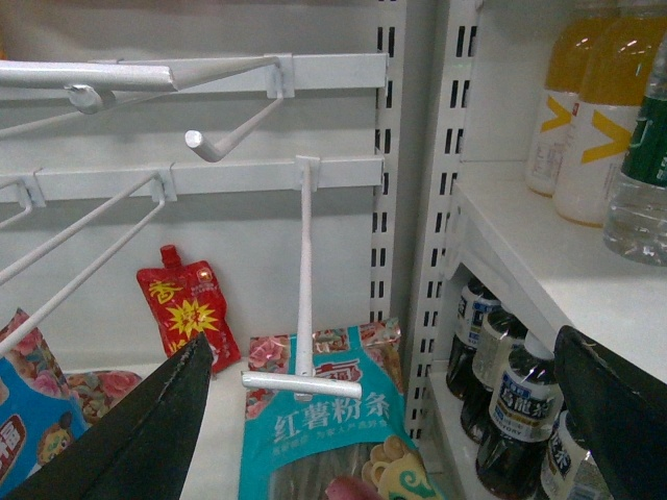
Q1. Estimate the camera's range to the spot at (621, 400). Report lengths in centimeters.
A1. Roughly 8 centimeters.

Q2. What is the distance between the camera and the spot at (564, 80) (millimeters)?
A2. Its depth is about 375 millimeters.

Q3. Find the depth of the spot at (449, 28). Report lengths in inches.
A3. Looks like 16 inches.

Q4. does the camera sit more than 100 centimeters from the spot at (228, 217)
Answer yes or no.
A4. no

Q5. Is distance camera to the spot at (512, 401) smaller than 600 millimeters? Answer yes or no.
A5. yes

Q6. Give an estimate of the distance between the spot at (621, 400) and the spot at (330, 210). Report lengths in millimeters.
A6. About 424 millimeters, straight-line.

